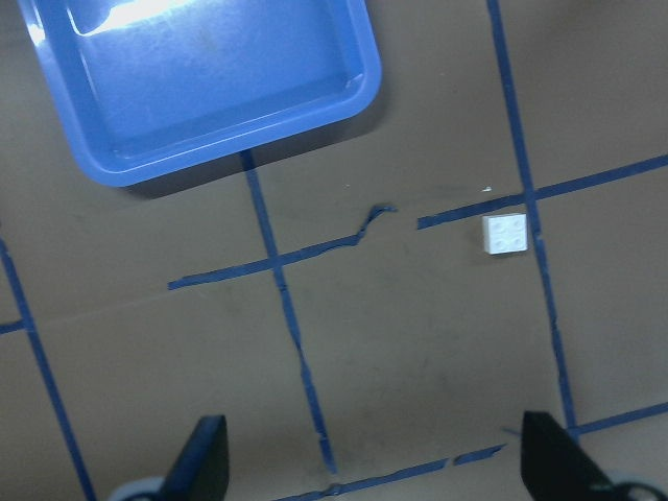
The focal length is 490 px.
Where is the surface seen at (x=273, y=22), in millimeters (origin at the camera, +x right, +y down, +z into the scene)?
(-53, -195, 415)

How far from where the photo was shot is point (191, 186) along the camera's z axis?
435 millimetres

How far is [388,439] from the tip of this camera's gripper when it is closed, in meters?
0.338

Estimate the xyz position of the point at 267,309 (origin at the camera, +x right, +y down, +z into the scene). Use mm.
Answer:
(-64, 55, 451)

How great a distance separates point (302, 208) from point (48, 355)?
10.97 inches

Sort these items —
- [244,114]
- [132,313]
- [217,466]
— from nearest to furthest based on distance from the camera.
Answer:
[217,466] → [244,114] → [132,313]

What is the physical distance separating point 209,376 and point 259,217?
159 millimetres

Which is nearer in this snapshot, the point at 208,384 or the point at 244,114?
the point at 244,114

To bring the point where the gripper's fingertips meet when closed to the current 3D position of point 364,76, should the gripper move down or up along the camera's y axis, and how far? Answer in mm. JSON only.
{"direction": "up", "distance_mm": 197}

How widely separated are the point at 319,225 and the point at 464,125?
0.511ft

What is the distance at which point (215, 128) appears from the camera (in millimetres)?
427

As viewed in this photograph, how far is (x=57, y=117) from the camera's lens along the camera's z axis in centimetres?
42.7

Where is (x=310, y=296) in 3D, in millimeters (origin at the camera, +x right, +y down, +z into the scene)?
(-24, 43, 450)

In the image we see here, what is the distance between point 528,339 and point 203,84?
37.6cm

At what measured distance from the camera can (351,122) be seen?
42.7 cm

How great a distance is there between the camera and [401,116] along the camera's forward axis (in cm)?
42.6

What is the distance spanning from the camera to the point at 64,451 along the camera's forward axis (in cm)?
47.2

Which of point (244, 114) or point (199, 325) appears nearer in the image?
point (244, 114)

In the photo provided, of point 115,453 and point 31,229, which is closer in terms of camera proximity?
point 31,229

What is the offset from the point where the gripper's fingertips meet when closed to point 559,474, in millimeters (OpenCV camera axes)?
(44, -2, -40)

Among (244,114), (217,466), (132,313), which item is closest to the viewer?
(217,466)

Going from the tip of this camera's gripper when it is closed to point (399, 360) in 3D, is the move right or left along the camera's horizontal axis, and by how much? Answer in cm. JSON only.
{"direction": "right", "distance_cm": 4.8}

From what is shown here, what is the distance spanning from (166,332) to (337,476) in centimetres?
21.7

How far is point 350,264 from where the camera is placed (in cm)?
44.5

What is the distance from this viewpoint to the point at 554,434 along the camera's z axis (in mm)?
128

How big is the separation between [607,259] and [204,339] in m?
0.381

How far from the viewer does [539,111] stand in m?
0.425
